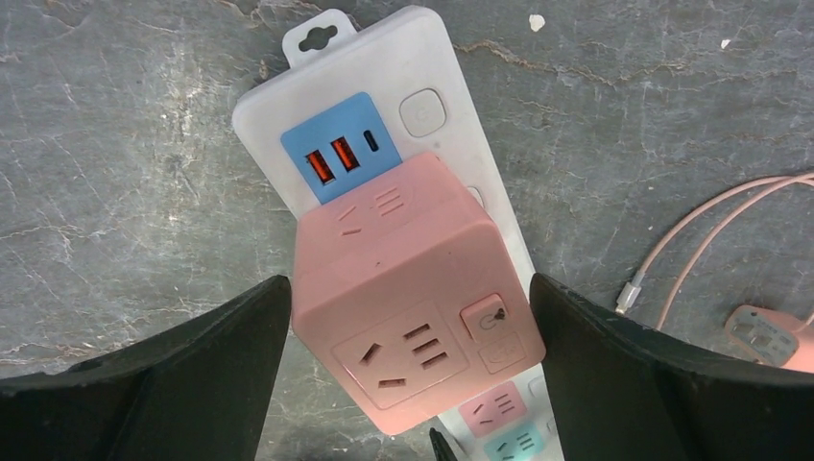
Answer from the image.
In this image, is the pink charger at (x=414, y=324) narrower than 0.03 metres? Nope.
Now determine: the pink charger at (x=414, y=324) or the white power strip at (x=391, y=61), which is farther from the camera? white power strip
